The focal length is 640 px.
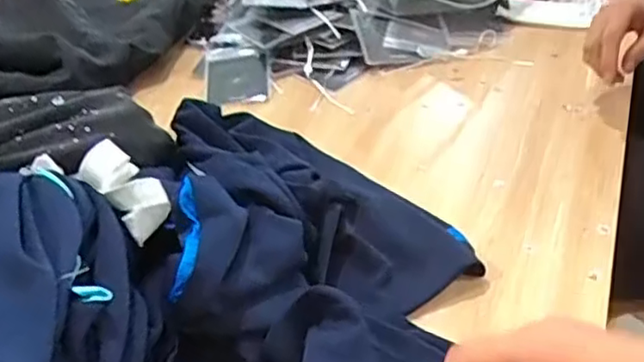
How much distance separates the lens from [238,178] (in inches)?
22.07

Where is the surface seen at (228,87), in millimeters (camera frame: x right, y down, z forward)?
(-123, -123, 842)

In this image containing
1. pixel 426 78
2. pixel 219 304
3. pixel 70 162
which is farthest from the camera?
pixel 426 78

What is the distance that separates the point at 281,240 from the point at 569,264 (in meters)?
0.262

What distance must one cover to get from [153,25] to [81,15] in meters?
0.141

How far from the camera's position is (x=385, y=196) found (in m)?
0.633

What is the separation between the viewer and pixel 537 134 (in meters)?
0.706

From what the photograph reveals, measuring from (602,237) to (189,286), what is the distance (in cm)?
37.6

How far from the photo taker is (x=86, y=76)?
0.788m

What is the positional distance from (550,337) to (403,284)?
24.1cm

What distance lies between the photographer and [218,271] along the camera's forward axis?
453mm

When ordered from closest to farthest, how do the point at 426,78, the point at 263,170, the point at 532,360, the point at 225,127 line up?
the point at 532,360
the point at 263,170
the point at 225,127
the point at 426,78

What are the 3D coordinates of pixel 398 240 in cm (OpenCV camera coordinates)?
(6.8, 5.3, 57.0)

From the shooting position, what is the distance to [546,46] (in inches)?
33.39

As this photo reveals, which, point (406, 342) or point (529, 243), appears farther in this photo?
point (529, 243)

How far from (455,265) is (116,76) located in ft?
1.646

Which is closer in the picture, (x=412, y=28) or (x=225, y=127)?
(x=225, y=127)

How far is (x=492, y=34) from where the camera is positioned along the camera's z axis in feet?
2.840

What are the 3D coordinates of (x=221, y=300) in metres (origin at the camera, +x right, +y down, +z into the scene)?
(-0.071, 0.084, 0.449)

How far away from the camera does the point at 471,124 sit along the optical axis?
74.1cm

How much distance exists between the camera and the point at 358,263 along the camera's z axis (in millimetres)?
566

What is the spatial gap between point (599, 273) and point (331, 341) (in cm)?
25.6

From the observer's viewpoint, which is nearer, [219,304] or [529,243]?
[219,304]
